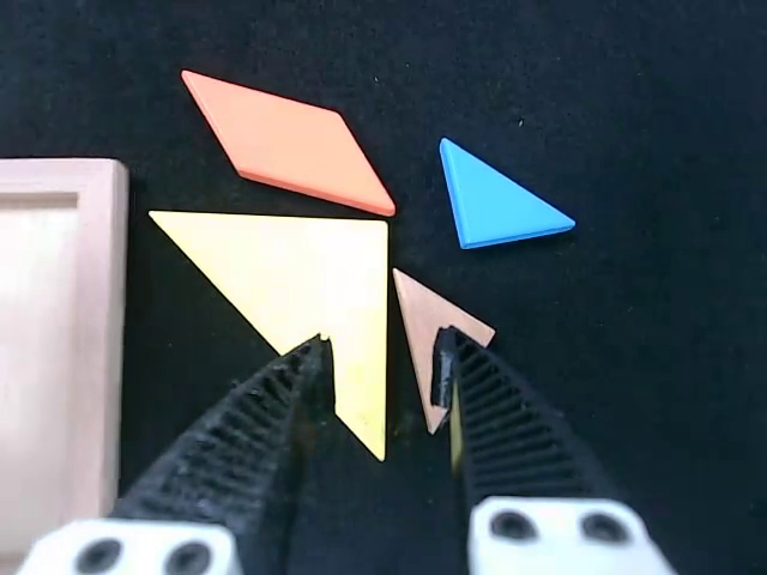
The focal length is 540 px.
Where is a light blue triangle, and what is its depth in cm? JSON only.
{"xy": [499, 203], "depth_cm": 16.3}
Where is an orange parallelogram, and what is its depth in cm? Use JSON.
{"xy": [287, 143], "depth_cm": 16.5}
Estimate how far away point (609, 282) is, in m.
0.17
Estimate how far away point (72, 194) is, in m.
0.16
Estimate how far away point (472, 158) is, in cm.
16.6
